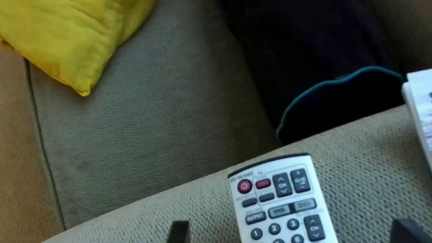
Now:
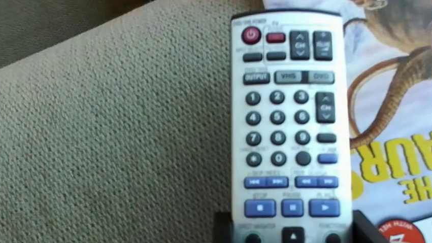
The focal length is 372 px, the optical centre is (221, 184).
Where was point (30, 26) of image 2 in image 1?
[163, 144]
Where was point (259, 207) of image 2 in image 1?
out of view
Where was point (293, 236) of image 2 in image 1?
out of view
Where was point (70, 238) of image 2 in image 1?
out of view
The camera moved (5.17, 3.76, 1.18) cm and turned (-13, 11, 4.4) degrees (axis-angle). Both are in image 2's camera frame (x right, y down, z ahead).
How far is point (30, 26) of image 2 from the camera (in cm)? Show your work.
Match in image 1: (163, 144)
Lens distortion: small
Without the rotation = (163, 144) rotated by (13, -11, -4.4) degrees = (74, 58)
Parallax in x = 74 − 30 = 44 px
Pixels from centre = 74 − 221 = -147 px
Depth = (focal length × move right − pixels from centre × move ahead) ÷ parallax = (372 × 5.17 − (-147) × 1.18) ÷ 44 = (1923.24 − (-173.46)) ÷ 44 = 2096.7 ÷ 44 = 47.7 cm
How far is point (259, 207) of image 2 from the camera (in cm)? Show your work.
Match in image 1: out of view, so can't triangulate
Depth ≈ 15.4 cm
